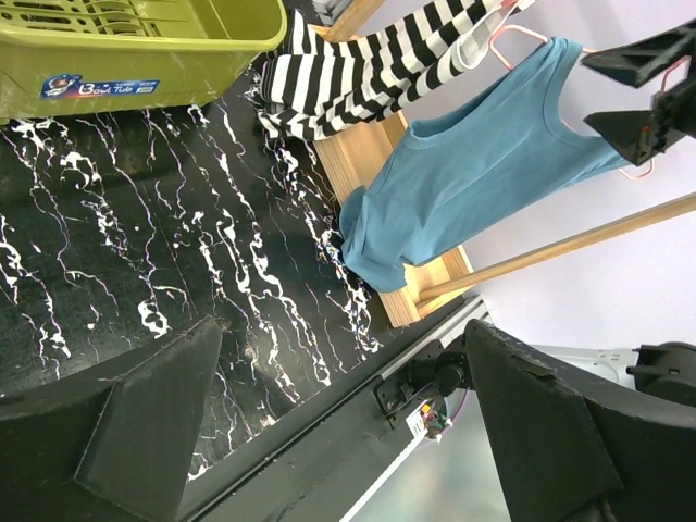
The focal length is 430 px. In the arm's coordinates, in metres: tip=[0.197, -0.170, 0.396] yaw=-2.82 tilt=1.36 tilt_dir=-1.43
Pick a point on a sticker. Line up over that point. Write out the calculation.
Sticker: at (63, 86)
Going straight down, the gripper lands at: (95, 406)
Offset right in the image ~ -0.115 m
Offset up in the image ~ 0.285 m
Image right, in the arm's axes = (cos(yaw), sin(yaw)) = (cos(-2.82), sin(-2.82)) = (-0.949, -0.316)
Image up, in the arm's axes = (-sin(yaw), cos(yaw)) = (0.316, -0.949)
Move = offset right * image right + offset up * image up = -0.115 * (-0.949, -0.316) + 0.285 * (0.316, -0.949) = (0.199, -0.234) m
Target = tip + move = (0.197, -0.170) + (0.199, -0.234) = (0.396, -0.404) m
Distance to move = sqrt(0.199**2 + (-0.234)**2) = 0.307 m
Lined up to begin with (within 0.02 m)? 0.307 >= 0.02, so no
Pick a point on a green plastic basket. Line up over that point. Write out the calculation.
Green plastic basket: at (76, 57)
Going straight down, the gripper lands at: (95, 406)
Offset right in the image ~ -0.110 m
Offset up in the image ~ 0.282 m
Image right, in the arm's axes = (cos(yaw), sin(yaw)) = (cos(-2.82), sin(-2.82)) = (-0.949, -0.316)
Image up, in the arm's axes = (-sin(yaw), cos(yaw)) = (0.316, -0.949)
Move = offset right * image right + offset up * image up = -0.110 * (-0.949, -0.316) + 0.282 * (0.316, -0.949) = (0.194, -0.233) m
Target = tip + move = (0.197, -0.170) + (0.194, -0.233) = (0.391, -0.403) m
Distance to move = sqrt(0.194**2 + (-0.233)**2) = 0.303 m
Lined up to begin with (within 0.02 m)? 0.303 >= 0.02, so no
